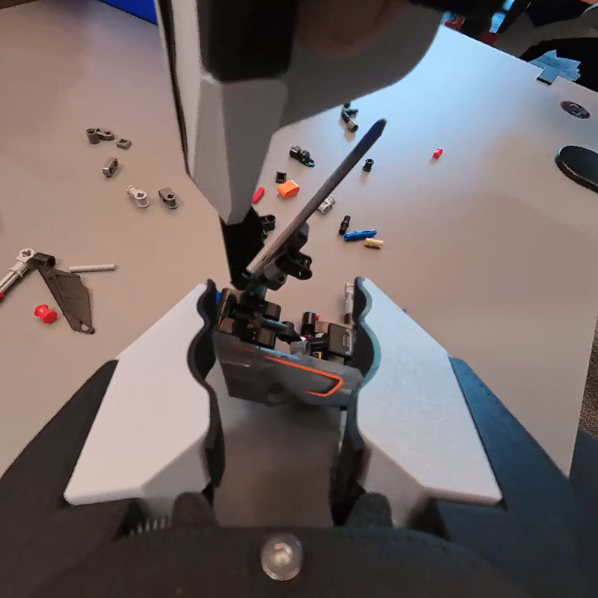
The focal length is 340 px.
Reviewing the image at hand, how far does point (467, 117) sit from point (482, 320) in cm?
25.3

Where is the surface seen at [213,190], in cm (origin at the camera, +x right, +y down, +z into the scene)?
(-2.5, -3.0, 9.9)

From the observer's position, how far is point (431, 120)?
1.182ft

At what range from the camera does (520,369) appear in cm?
21.4

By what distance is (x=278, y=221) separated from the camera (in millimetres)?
246

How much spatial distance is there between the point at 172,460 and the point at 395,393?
5.0cm

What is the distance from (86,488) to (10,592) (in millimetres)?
16

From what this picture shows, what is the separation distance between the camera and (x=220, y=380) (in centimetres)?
17.6

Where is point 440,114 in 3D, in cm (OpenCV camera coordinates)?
(14.4, -18.6, 36.8)

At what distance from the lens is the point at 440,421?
7.4 cm

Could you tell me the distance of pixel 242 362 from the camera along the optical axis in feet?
0.463

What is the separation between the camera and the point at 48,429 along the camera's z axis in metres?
0.068

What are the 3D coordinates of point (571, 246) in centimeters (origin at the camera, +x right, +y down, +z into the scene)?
(21.8, -4.1, 28.8)

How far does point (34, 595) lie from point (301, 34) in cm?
9.7

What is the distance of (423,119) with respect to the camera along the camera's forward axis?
0.357m

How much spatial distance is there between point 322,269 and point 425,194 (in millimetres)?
127

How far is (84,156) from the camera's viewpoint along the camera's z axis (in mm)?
247

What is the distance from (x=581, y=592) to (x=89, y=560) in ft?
0.229
